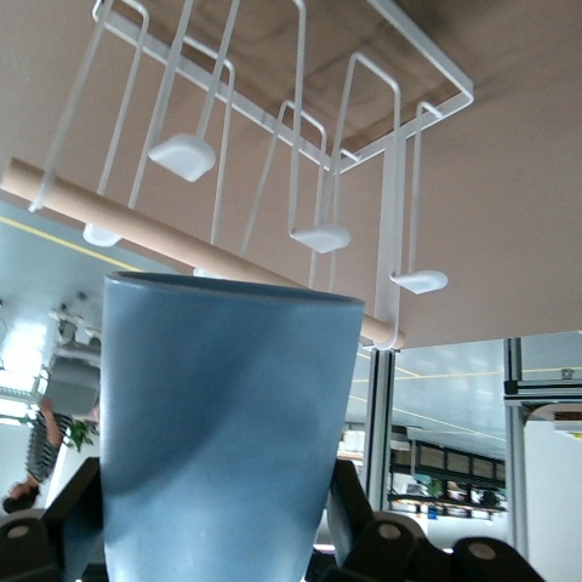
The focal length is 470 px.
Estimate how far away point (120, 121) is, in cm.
27.0
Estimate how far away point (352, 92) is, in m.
0.34
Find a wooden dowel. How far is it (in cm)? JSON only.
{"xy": [52, 195], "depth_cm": 19.3}
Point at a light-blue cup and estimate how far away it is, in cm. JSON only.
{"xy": [227, 424], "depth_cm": 10.4}
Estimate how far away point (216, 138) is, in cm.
41.4
